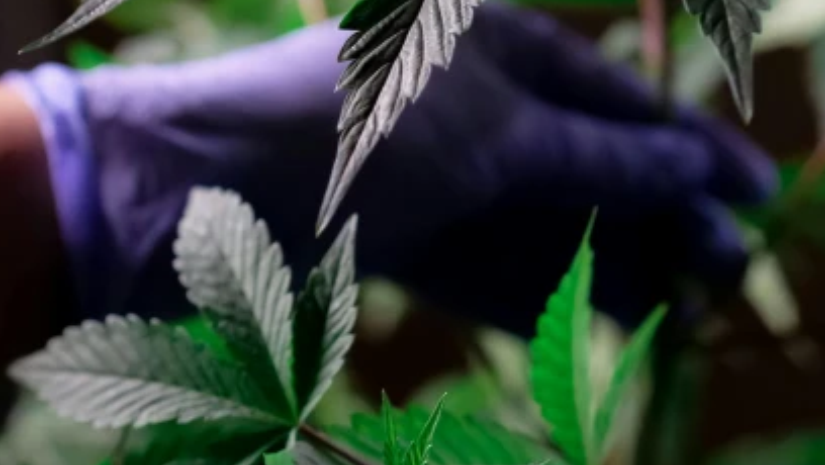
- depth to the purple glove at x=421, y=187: 20.9 inches
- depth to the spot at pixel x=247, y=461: 15.2 inches
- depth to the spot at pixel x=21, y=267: 19.8 inches
